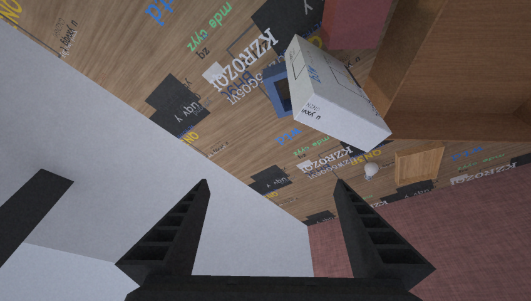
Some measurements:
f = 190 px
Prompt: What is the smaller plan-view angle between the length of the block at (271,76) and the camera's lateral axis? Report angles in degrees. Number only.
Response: 68

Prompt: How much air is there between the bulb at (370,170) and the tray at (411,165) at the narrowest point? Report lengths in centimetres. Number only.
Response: 3.9

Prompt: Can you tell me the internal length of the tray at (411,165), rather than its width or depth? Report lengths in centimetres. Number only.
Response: 10.7

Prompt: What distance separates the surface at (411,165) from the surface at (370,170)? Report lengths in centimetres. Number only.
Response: 10.7

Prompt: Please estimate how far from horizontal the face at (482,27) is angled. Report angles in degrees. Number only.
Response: 0

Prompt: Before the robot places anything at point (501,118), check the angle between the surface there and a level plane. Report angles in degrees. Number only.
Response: 90

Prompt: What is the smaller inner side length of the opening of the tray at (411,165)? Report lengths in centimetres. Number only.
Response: 7.5

